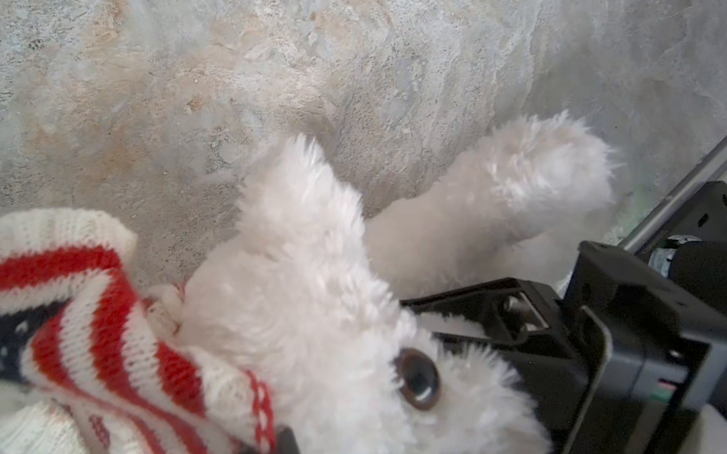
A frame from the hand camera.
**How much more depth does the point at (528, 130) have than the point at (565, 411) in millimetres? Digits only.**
42

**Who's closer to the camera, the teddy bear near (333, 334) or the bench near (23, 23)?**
teddy bear

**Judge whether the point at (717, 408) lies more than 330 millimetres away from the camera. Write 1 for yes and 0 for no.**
0

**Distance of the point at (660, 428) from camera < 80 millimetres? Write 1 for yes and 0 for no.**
0

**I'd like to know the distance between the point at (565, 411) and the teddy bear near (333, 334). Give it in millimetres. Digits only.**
78

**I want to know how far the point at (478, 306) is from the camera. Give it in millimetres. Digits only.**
188

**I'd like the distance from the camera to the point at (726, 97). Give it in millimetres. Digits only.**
469

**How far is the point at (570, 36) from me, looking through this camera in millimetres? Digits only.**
364

